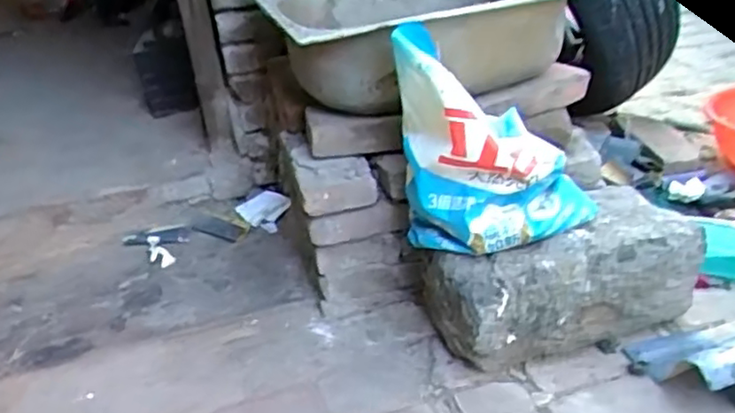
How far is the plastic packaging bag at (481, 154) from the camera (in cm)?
90.4
